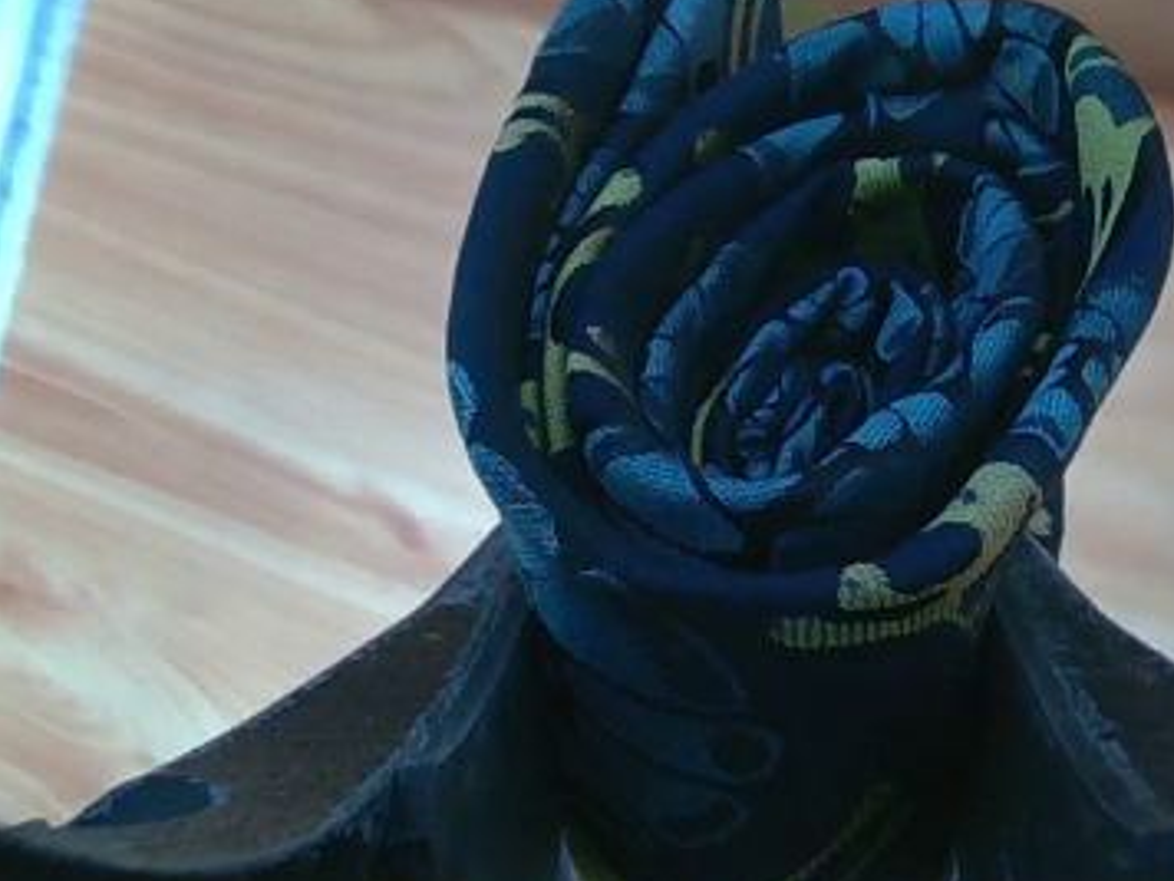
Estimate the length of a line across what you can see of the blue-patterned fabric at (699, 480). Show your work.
True span ≈ 4.2 cm
Edges: (453, 403), (988, 571)
Span in pixels = √((988 - 453)² + (571 - 403)²) = 561 px
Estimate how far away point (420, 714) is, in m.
0.088
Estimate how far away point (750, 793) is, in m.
0.110
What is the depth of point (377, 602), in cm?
34.4
